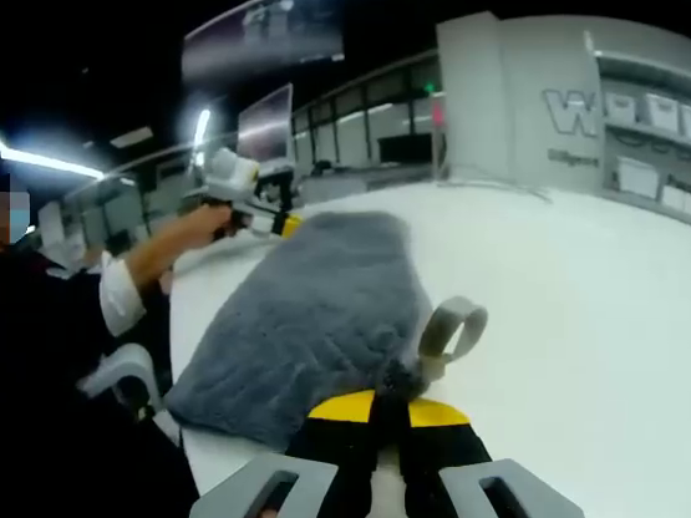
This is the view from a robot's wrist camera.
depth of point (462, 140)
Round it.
261 centimeters
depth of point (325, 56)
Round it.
59 centimeters
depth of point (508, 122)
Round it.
210 centimeters
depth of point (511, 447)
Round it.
8 centimeters
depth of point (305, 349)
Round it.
14 centimeters
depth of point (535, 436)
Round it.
8 centimeters
